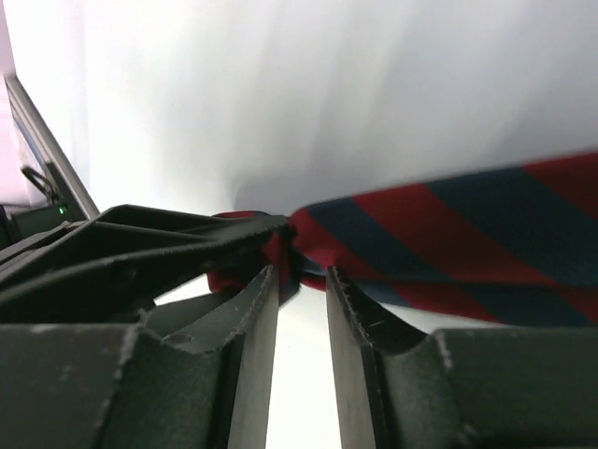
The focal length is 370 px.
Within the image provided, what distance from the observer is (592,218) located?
0.089 metres

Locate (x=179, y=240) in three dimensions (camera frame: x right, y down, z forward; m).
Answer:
(-0.045, 0.003, 0.138)

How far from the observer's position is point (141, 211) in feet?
0.531

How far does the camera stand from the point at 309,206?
0.496ft

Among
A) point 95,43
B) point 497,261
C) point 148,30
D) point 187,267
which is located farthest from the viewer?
point 95,43

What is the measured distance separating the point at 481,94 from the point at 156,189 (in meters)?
0.238

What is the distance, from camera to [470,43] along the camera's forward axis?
10.6 centimetres

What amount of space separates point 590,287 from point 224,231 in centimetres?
12.5

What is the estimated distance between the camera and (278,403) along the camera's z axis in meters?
0.245

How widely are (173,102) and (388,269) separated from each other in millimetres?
176

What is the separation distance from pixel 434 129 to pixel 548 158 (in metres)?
0.036

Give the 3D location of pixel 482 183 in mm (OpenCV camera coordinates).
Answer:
(53, -14, 104)

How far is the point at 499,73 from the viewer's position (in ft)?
0.337

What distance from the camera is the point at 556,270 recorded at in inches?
3.80

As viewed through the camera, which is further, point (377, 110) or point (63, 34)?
point (63, 34)

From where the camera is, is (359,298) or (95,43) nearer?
(359,298)

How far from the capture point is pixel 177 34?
205mm

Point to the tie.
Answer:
(448, 234)
